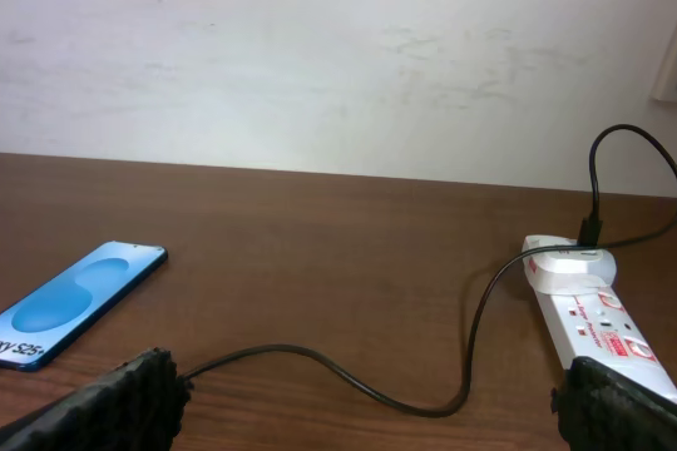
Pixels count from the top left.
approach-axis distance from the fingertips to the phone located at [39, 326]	0.181 metres
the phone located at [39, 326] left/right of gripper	Left
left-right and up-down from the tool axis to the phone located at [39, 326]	0.265 metres to the left, 0.134 metres down
